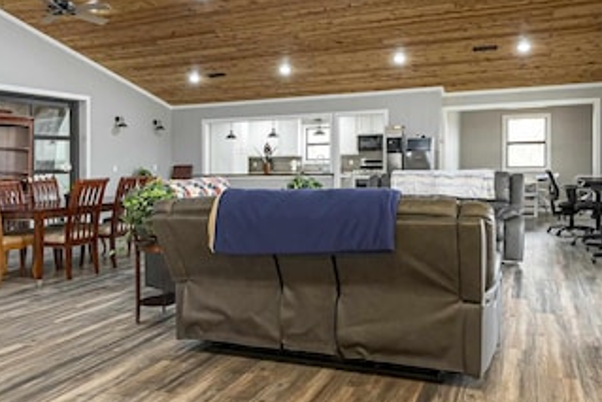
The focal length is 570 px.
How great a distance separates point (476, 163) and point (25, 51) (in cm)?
965

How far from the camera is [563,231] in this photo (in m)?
8.98

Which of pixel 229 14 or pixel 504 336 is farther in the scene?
pixel 229 14

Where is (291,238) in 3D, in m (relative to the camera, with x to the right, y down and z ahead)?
(-0.05, 0.18, 2.84)

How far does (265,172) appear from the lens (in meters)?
12.9

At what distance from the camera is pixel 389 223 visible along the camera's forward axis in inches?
105

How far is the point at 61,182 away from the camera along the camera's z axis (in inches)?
373

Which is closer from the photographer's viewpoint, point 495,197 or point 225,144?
point 495,197

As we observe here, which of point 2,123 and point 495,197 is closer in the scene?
point 495,197

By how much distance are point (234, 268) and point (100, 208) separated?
2.98 metres

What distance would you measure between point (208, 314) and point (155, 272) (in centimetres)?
142

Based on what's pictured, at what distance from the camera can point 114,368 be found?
124 inches

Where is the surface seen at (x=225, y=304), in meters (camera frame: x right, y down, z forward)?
(-0.42, 0.57, 3.22)

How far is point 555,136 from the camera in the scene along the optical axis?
1255 cm

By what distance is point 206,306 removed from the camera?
3.27 metres

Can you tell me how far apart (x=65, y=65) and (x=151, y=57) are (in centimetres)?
141

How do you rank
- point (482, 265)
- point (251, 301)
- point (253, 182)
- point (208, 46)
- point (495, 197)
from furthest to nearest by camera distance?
point (253, 182), point (208, 46), point (495, 197), point (251, 301), point (482, 265)

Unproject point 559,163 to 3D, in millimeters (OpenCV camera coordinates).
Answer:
(5652, -861, 12574)

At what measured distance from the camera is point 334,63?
30.9ft

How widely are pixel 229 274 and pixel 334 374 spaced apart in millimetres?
764

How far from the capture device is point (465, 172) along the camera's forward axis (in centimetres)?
679

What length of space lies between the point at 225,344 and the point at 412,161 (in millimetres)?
7293

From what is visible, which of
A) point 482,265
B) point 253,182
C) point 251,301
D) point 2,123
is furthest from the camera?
point 253,182
